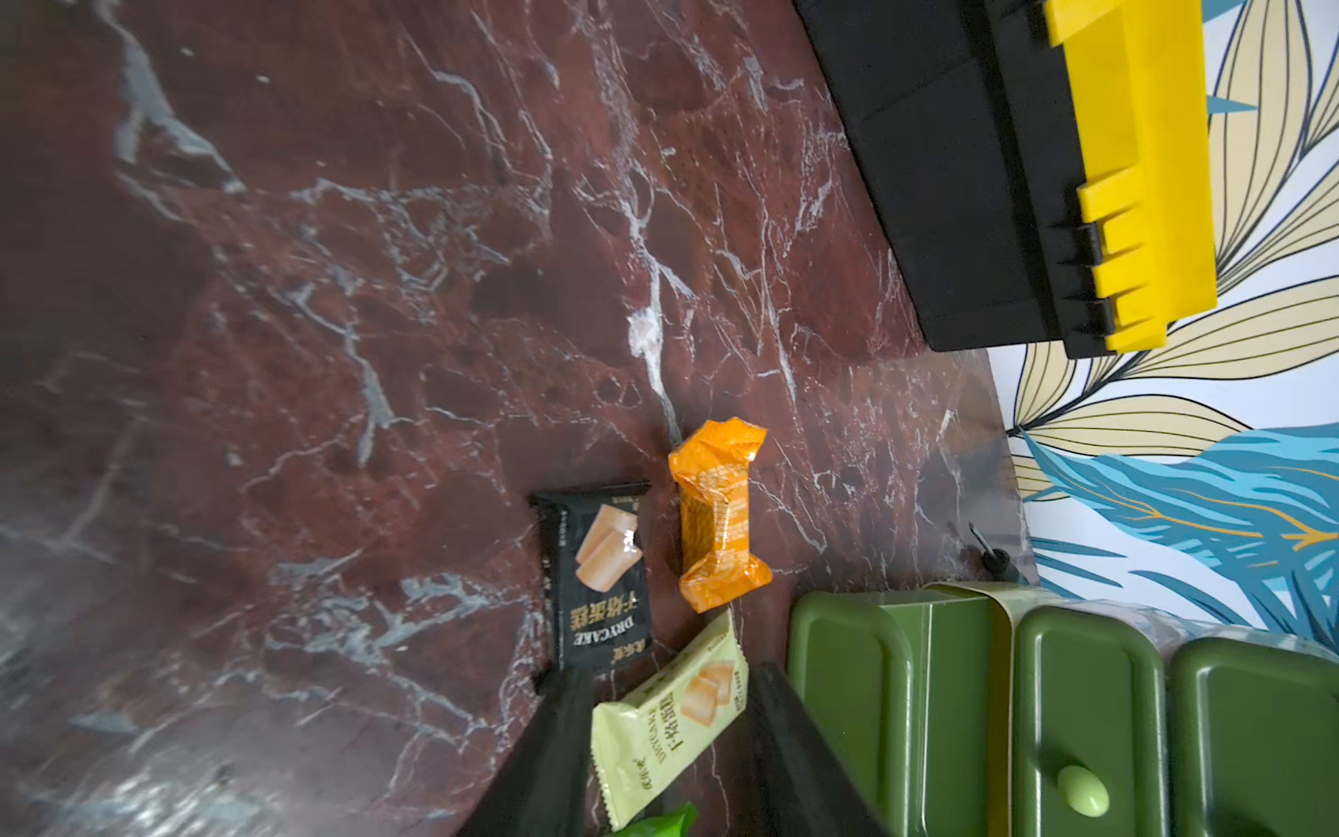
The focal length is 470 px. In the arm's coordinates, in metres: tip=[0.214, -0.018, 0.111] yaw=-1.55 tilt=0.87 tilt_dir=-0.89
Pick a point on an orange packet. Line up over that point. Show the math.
Orange packet: at (717, 515)
Going straight down, the gripper lands at: (473, 569)
Offset right in the picture ≈ 0.103 m
Offset up in the picture ≈ 0.010 m
Picture right, in the arm's axes = (cos(yaw), sin(yaw)) = (cos(-1.55), sin(-1.55)) = (0.021, -1.000)
Picture up, in the arm's axes = (-sin(yaw), cos(yaw)) = (1.000, 0.021)
Move = offset right · picture right + offset up · picture up = 0.103 · (0.021, -1.000) + 0.010 · (1.000, 0.021) = (0.012, -0.103) m
New position = tip + move = (0.214, -0.018) + (0.012, -0.103) = (0.226, -0.121) m
Distance to move = √(0.012² + (-0.103)²) = 0.104 m
Already lined up (within 0.02 m)? 0.104 ≥ 0.02, so no
